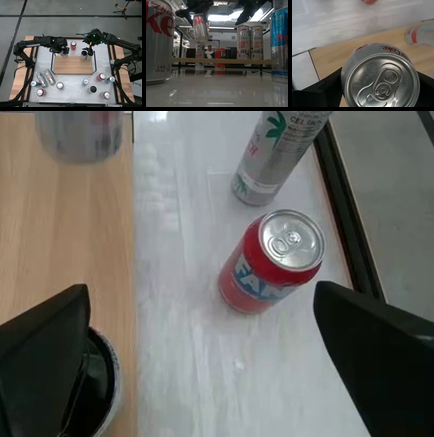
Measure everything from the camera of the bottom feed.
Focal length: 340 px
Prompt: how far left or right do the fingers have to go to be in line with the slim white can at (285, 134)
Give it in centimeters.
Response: Just about 9.5 centimeters right.

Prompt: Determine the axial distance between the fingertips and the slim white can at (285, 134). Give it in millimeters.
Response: 237 millimeters in the pointing direction.

